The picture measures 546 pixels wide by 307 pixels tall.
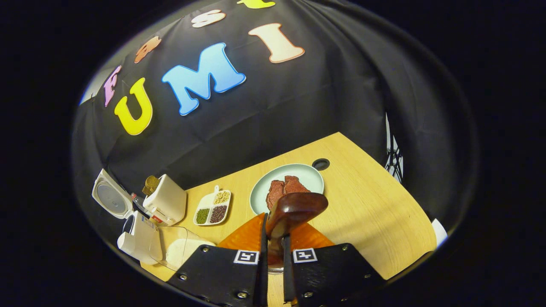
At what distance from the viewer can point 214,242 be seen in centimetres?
29.6

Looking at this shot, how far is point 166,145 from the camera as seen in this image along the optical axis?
58.1cm

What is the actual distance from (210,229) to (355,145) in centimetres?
56.2

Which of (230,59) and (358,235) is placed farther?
(230,59)

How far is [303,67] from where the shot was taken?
0.496m

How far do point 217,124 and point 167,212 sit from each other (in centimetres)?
50.0

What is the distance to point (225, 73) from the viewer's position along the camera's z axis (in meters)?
0.497

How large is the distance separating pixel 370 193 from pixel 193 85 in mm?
805

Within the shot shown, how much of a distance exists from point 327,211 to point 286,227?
227 millimetres

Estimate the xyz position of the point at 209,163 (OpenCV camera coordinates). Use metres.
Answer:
(-0.345, 0.038, 0.685)

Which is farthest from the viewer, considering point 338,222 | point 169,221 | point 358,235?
point 169,221

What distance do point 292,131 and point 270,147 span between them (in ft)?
0.474

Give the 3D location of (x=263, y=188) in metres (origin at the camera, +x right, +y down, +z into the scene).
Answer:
(-0.029, 0.109, 0.410)

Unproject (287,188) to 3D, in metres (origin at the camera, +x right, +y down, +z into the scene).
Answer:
(0.037, 0.093, 0.349)

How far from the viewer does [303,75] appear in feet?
1.693

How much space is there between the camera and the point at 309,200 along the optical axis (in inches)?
2.82

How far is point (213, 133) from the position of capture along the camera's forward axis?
0.620 metres

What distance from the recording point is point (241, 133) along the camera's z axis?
0.641m

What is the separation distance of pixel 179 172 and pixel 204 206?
389mm

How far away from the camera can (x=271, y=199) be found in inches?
13.68

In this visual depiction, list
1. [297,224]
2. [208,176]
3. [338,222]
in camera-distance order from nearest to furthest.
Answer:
1. [297,224]
2. [338,222]
3. [208,176]

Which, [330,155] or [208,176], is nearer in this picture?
[330,155]

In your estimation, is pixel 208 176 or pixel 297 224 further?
pixel 208 176
